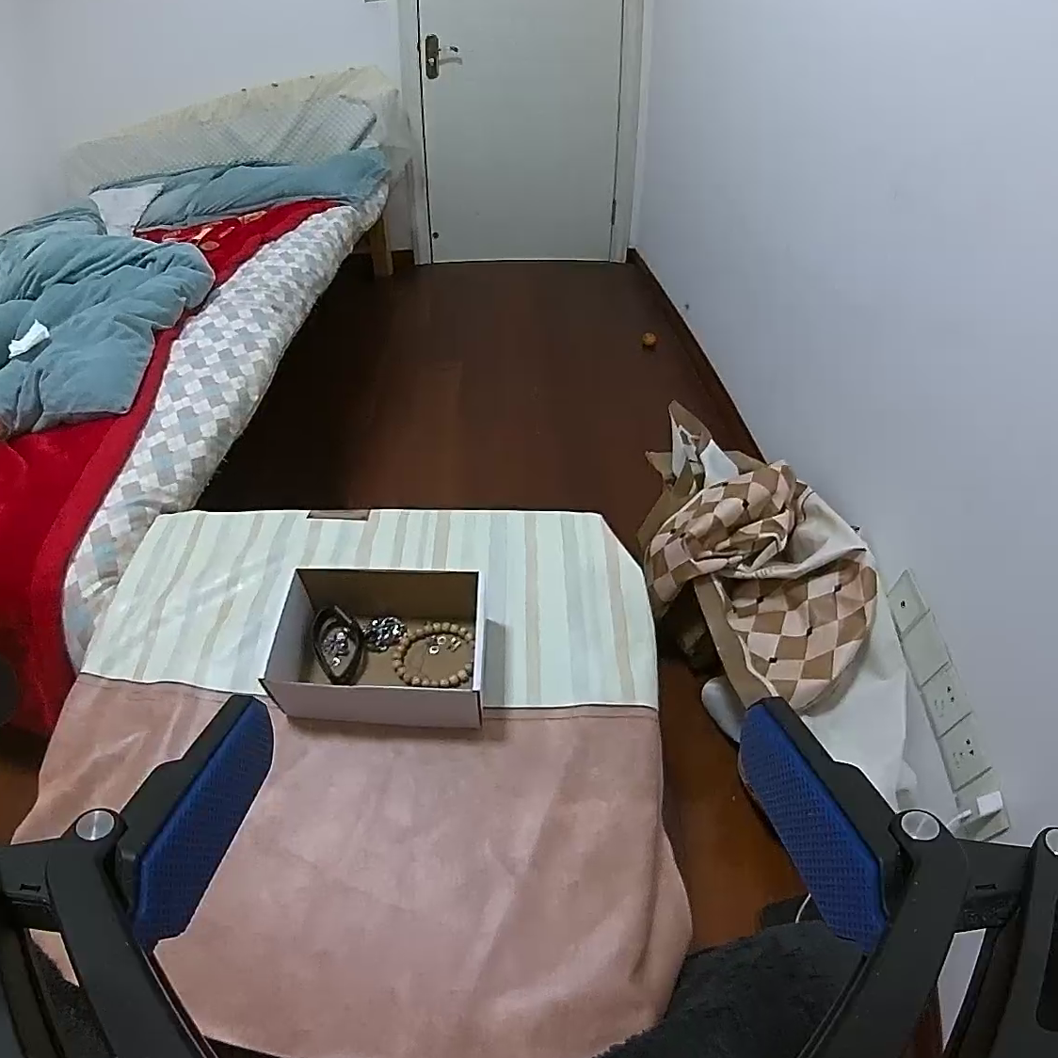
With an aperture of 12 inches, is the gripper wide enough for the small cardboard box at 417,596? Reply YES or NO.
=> YES
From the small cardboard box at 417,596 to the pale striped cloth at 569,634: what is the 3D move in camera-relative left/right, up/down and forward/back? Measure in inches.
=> right: 5.6 inches, then down: 1.5 inches, then forward: 0.5 inches
